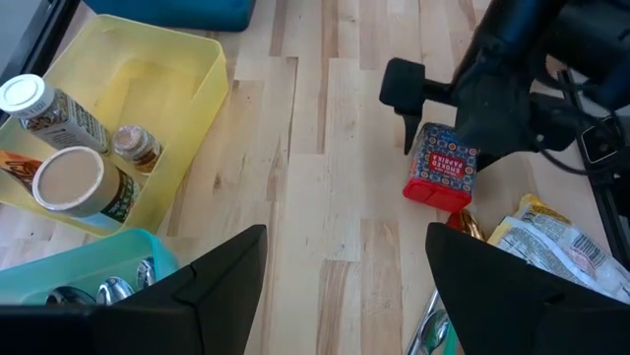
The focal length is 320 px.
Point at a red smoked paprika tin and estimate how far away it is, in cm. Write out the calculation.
Pixel: (443, 172)
Opposite edges: (412, 159), (474, 175)
Apparent size = sqrt((474 - 412)^2 + (175 - 159)^2) = 64 px
Actual size: about 6.6 cm
Distance from the camera = focal length * actual size / apparent size = 320 * 6.6 / 64 = 33.0 cm
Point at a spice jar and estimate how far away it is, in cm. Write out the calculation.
Pixel: (53, 117)
Opposite edges: (41, 138), (69, 97)
Apparent size = sqrt((69 - 41)^2 + (138 - 97)^2) = 50 px
Actual size: about 5.2 cm
Distance from the camera = focal length * actual size / apparent size = 320 * 5.2 / 50 = 33.3 cm
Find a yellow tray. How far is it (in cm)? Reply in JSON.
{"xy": [143, 73], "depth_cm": 44.9}
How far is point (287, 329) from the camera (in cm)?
32.1
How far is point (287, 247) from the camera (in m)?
0.35
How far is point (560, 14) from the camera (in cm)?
21.8
